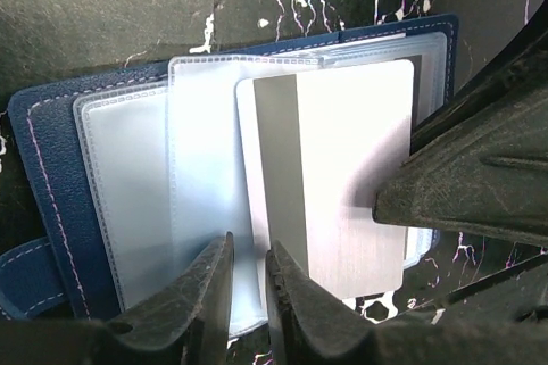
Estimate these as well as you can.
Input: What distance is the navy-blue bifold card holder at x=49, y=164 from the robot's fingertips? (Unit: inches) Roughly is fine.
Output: 3
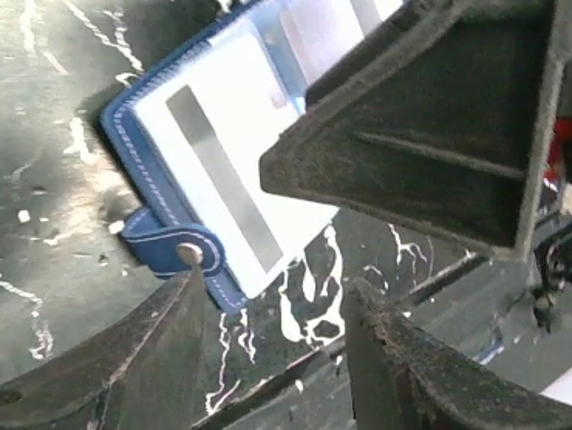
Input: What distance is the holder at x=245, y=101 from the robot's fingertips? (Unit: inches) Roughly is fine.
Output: 4
